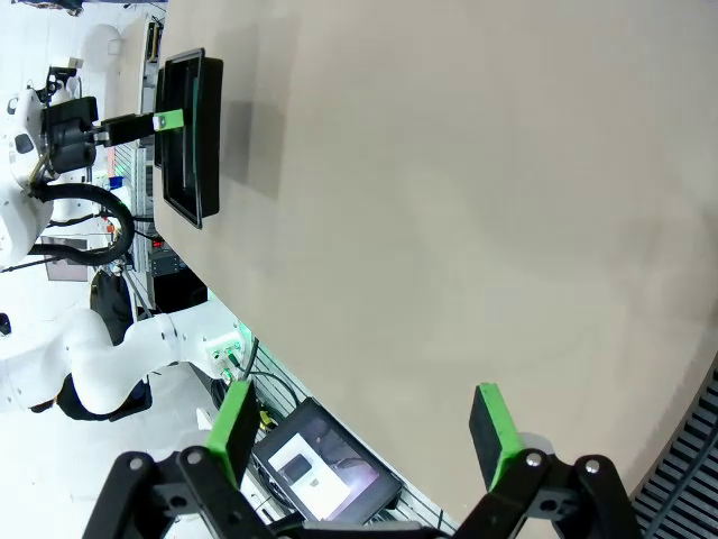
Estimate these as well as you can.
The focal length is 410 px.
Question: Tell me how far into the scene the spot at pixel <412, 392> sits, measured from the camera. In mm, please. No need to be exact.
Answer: 322 mm.

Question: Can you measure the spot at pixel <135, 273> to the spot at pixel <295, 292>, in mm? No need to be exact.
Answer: 1892 mm.

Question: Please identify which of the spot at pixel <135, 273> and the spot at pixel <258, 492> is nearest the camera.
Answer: The spot at pixel <258, 492>.

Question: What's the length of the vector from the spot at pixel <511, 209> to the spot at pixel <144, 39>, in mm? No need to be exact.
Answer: 1676 mm.

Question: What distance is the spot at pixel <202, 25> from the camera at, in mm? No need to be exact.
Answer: 507 mm.

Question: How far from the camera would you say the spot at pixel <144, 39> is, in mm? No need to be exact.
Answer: 1250 mm.

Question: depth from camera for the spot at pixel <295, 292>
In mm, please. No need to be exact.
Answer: 426 mm.

